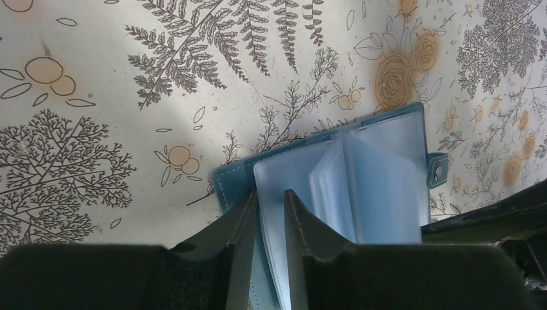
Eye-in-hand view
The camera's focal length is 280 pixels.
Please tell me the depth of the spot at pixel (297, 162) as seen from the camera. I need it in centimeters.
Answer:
About 16.3 cm.
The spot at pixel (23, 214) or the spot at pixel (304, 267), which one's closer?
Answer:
Closer: the spot at pixel (304, 267)
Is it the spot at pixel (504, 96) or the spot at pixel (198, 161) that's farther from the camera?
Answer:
Looks like the spot at pixel (504, 96).
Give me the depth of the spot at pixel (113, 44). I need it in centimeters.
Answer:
11.3 cm, roughly.
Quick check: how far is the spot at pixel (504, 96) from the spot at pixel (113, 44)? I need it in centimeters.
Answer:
Just about 33.3 cm.
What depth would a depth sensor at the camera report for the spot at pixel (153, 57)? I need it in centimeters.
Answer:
It's roughly 12.1 cm from the lens.
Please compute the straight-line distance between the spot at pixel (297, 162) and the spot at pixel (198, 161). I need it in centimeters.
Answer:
They're about 5.7 cm apart.
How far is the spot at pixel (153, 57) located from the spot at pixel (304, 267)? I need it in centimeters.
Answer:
Looks like 10.7 cm.
